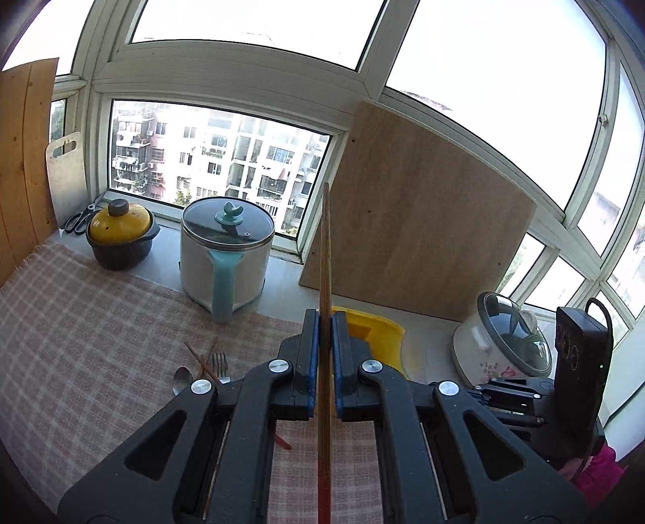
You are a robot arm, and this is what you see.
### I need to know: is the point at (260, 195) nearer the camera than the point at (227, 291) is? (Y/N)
N

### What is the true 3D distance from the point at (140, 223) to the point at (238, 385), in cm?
48.6

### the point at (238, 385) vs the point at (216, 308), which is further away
point at (216, 308)

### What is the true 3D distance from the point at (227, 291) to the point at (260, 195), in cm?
33.2

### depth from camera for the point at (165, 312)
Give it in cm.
36.6

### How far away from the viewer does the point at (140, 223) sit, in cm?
40.3

